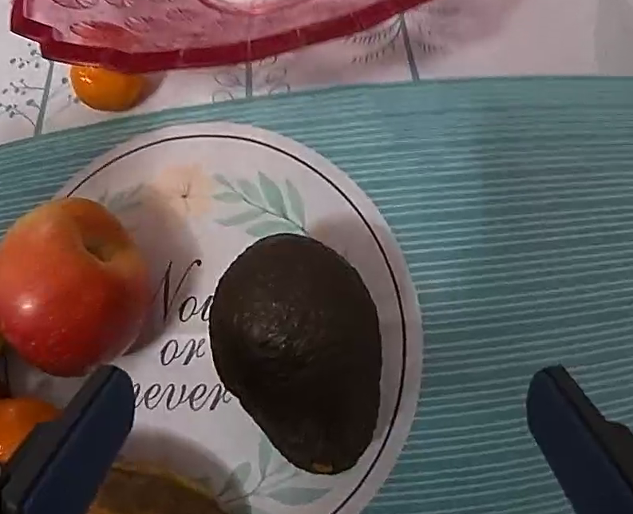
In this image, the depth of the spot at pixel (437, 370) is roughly 7.2 inches.
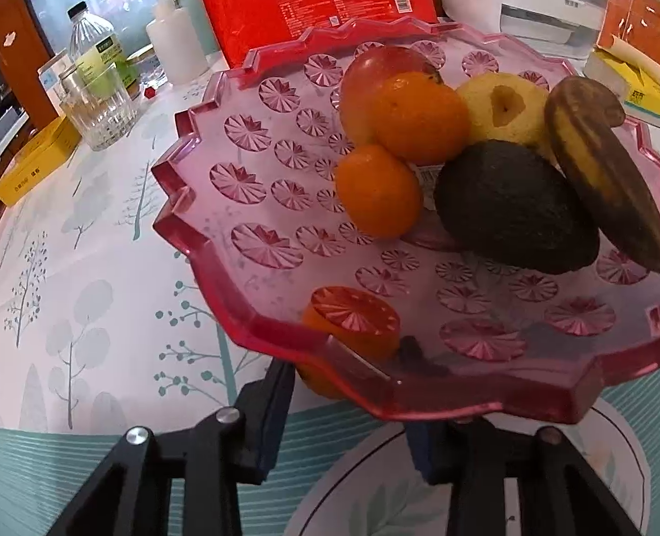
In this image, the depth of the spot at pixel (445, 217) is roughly 5.2 inches.
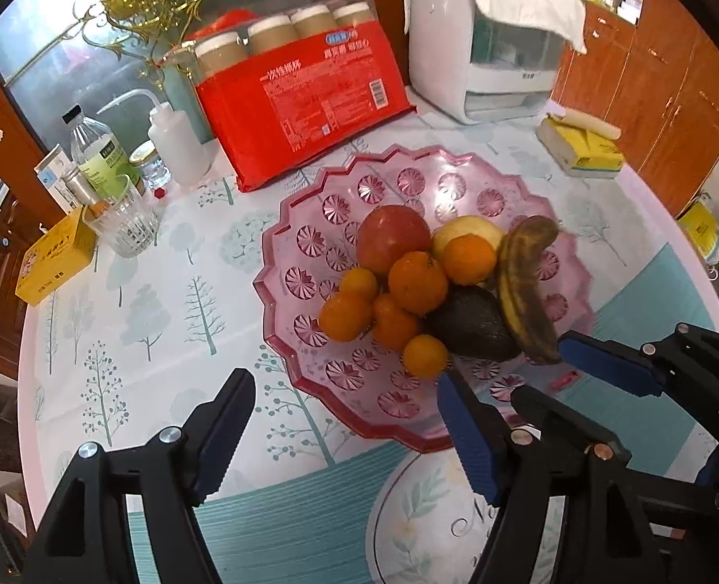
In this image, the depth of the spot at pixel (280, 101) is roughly 11.7 inches.
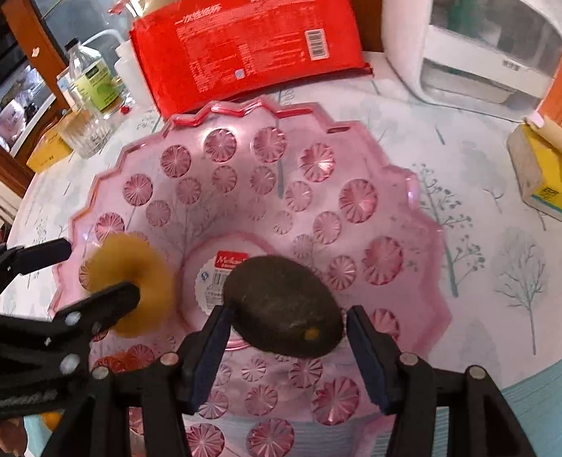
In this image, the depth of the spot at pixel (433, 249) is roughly 4.3 inches.
